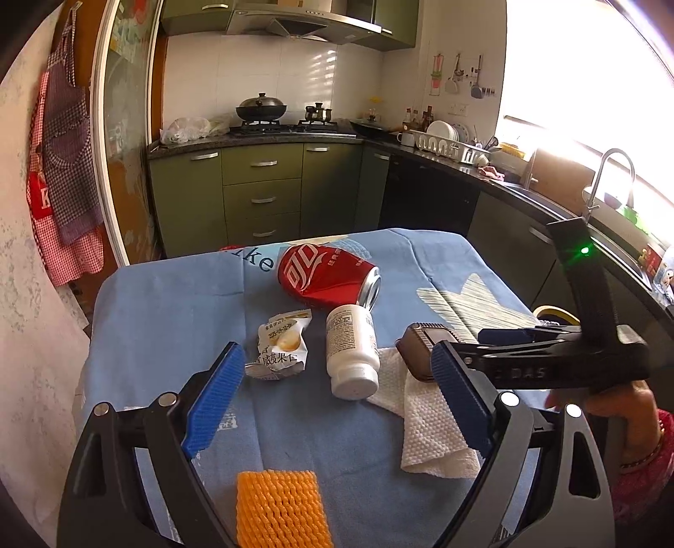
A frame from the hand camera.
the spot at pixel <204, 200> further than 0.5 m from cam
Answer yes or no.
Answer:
yes
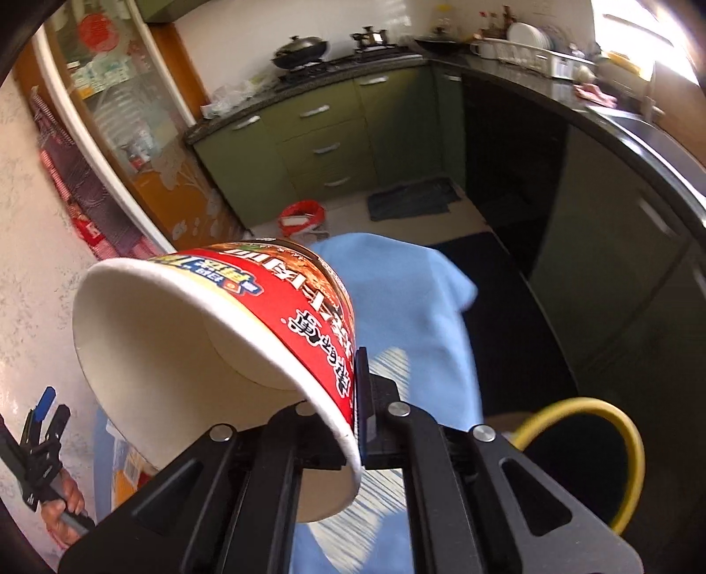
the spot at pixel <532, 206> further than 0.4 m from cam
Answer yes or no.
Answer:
yes
